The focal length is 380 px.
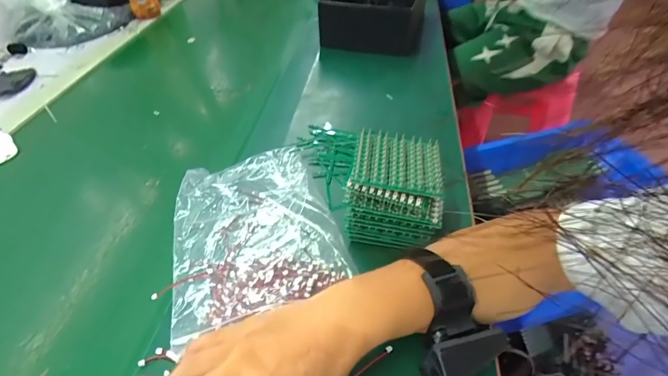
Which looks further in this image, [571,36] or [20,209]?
[571,36]

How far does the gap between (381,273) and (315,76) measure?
47.4 cm

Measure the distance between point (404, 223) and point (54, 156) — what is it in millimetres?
559

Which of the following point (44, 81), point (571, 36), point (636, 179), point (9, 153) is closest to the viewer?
point (9, 153)

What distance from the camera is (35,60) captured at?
0.842 metres

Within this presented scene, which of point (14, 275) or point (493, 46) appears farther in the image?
point (493, 46)

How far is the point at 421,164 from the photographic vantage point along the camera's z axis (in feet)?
1.251

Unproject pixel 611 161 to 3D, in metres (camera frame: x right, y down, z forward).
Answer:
(0.650, -0.062, 0.881)

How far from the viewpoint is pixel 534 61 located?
3.843ft

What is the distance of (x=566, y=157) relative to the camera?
2.939ft

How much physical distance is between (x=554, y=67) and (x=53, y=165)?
1350mm

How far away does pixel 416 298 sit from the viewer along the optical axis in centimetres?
28.0

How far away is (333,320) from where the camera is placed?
0.266 metres

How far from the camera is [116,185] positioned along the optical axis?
645 mm

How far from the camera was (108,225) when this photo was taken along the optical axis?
0.644 m

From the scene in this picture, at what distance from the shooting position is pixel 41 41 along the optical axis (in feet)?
2.870

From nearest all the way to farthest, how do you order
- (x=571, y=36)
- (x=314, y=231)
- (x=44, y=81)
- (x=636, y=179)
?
(x=314, y=231), (x=44, y=81), (x=636, y=179), (x=571, y=36)

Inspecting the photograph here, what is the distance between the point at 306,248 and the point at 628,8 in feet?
4.475

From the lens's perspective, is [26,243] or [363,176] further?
[26,243]

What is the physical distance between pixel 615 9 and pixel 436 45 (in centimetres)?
79.4

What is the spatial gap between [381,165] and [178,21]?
0.920m

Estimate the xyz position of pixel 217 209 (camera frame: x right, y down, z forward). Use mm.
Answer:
(-134, 25, 438)

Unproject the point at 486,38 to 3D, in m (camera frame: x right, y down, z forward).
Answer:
(0.485, -0.473, 1.200)
